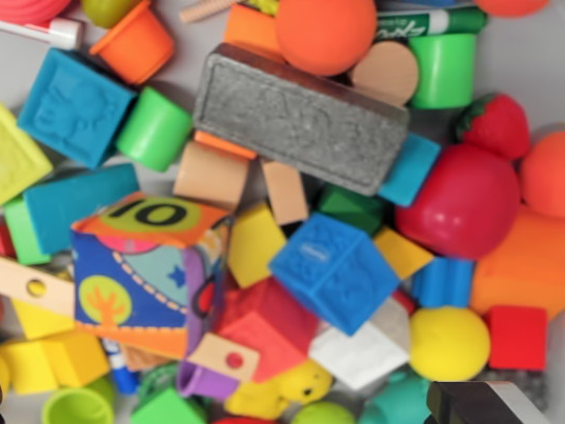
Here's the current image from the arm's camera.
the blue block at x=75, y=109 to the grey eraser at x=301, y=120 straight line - 5.6 inches.
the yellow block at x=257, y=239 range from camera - 14.8 inches.
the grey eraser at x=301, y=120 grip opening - 2.1 inches.
